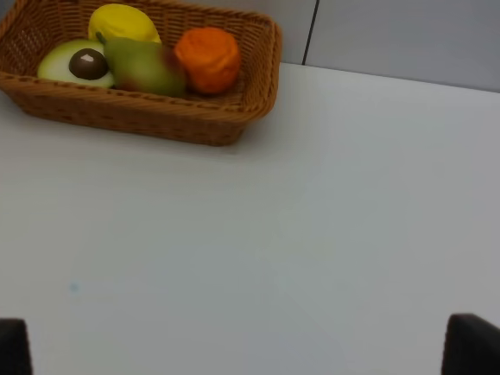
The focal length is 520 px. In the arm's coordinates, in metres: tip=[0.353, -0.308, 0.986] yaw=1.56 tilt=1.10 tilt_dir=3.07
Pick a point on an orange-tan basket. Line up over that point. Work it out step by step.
Orange-tan basket: pixel (121, 113)
Going straight down, the gripper lands: below the picture
Offset right in the picture ≈ -0.077 m
Offset up in the picture ≈ 0.352 m
Picture right, in the arm's axes = (cos(yaw), sin(yaw)) = (cos(1.56), sin(1.56)) = (0.011, 1.000)
Picture up, in the arm's axes = (-sin(yaw), cos(yaw)) = (-1.000, 0.011)
Move = offset right × picture right + offset up × picture up = -0.077 × (0.011, 1.000) + 0.352 × (-1.000, 0.011) = (-0.353, -0.073) m
New position = tip + move = (0.353, -0.308) + (-0.353, -0.073) = (0.000, -0.381) m
Length of the move = √((-0.353)² + (-0.073)²) = 0.360 m
Lined up already (within 0.02 m)? 0.360 ≥ 0.02, so no
